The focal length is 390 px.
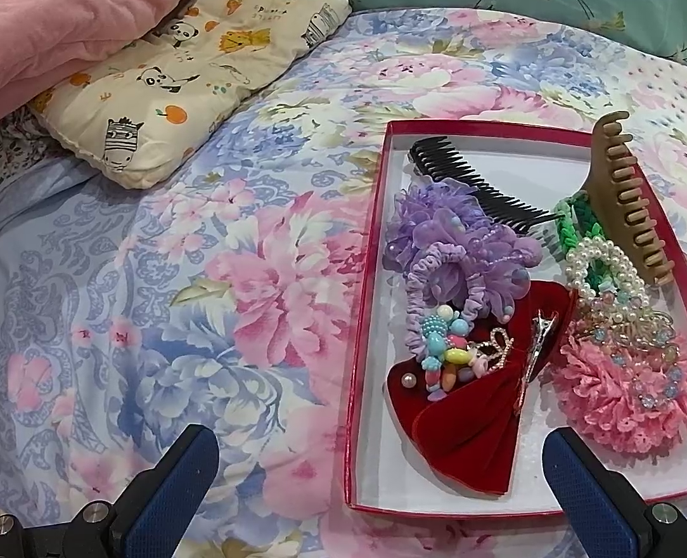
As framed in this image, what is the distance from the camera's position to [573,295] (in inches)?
7.50

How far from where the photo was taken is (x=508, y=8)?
42.1cm

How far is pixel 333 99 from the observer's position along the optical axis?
39.9 cm

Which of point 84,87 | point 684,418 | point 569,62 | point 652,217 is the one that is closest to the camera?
point 684,418

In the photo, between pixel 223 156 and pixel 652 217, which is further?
pixel 223 156

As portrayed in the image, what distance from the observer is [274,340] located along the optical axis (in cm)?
22.6

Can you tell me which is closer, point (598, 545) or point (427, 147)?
point (598, 545)

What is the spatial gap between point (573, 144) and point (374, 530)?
0.324 m

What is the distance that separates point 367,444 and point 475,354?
0.069m

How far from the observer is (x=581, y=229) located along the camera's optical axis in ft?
0.745

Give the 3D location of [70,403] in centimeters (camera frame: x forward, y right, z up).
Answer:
(20.1, -18.1, -7.5)

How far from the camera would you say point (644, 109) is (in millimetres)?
332

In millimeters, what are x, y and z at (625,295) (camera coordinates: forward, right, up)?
(177, 156, -6)

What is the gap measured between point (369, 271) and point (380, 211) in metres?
0.055

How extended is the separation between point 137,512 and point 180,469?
20mm

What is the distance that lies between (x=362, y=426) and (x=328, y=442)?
0.020 meters

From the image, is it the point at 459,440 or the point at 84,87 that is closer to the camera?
the point at 459,440

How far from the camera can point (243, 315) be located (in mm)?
242

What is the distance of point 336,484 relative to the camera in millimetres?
175

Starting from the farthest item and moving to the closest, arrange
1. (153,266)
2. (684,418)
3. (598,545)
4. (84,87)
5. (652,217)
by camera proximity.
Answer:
(84,87), (153,266), (652,217), (684,418), (598,545)

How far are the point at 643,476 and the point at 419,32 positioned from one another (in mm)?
545

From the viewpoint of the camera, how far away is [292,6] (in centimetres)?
46.1

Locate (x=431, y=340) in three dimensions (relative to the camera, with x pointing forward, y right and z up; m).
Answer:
(0.179, 0.041, -0.029)
